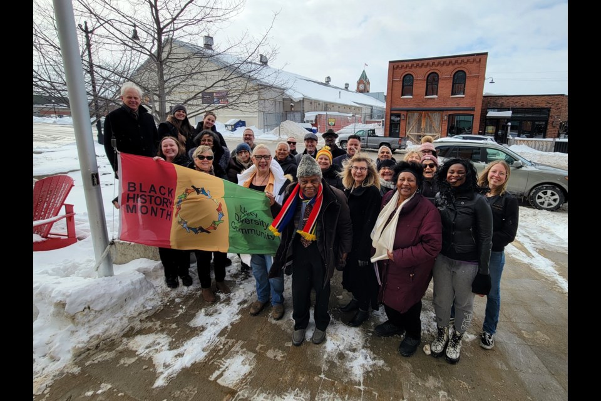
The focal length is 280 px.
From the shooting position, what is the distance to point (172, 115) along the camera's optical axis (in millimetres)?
4918

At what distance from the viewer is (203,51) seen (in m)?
6.59

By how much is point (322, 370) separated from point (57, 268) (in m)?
3.84

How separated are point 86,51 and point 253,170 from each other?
17.4ft

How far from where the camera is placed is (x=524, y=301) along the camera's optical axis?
385 centimetres

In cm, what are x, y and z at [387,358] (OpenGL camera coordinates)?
(86, -156, -275)

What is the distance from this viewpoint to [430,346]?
9.38 feet

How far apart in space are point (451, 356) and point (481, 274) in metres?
0.89

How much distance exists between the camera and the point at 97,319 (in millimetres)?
3004

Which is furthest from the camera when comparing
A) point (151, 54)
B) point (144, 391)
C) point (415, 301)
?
point (151, 54)

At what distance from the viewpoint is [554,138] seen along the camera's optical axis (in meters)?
19.8

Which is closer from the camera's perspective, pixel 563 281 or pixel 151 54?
pixel 563 281

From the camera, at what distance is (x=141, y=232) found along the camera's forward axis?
337cm

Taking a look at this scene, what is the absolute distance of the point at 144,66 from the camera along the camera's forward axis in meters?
6.73

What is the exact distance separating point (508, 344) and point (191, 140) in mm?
5391

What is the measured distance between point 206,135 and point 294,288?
2.75m

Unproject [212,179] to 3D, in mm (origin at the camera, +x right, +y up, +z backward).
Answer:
(-1129, 269, -3570)

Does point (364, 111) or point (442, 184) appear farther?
point (364, 111)

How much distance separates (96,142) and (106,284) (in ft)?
61.6

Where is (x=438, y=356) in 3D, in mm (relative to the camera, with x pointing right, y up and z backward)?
(1378, -1552, -2775)

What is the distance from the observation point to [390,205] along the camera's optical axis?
2803 millimetres

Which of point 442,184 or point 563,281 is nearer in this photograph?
point 442,184

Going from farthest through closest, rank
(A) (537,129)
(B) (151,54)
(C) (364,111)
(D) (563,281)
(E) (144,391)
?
(C) (364,111), (A) (537,129), (B) (151,54), (D) (563,281), (E) (144,391)
